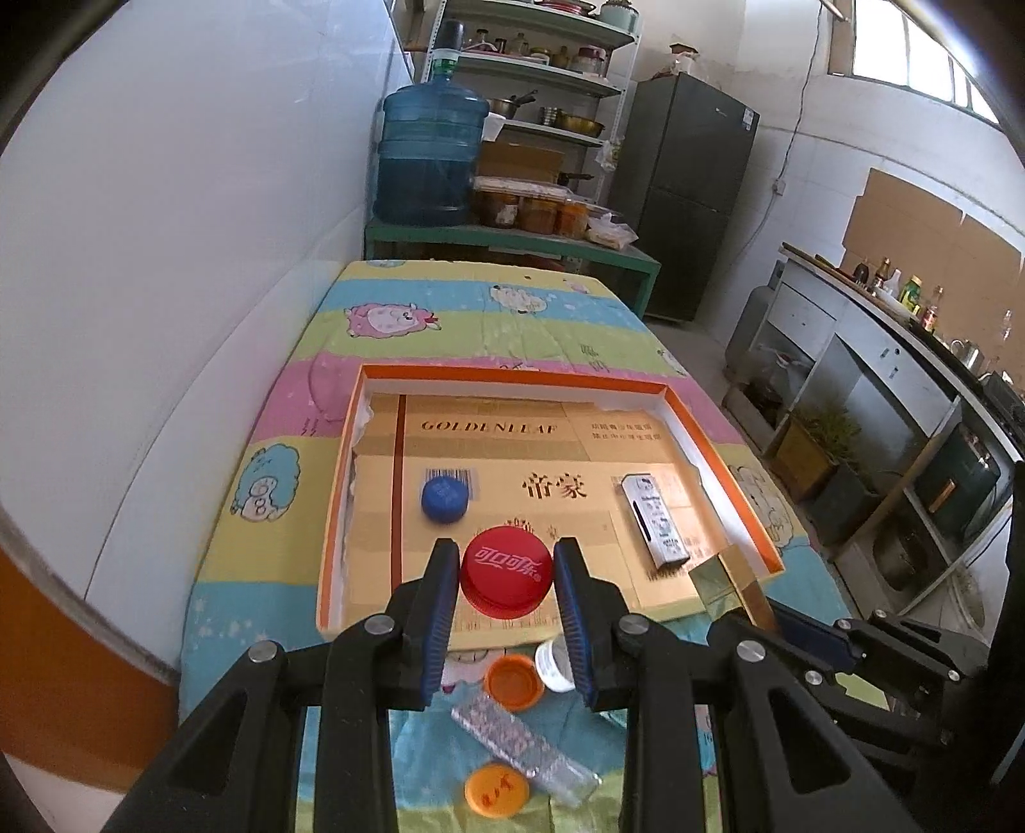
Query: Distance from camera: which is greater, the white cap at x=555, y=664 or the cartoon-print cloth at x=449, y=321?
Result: the cartoon-print cloth
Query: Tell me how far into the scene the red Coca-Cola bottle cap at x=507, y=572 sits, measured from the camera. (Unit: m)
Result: roughly 0.119 m
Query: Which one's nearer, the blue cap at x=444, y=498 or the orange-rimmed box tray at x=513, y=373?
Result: the blue cap
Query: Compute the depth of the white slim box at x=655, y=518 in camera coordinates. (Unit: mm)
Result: roughly 269 mm
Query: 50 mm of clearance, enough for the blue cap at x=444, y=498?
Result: yes
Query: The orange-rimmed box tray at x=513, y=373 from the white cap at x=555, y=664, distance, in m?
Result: roughly 0.248 m
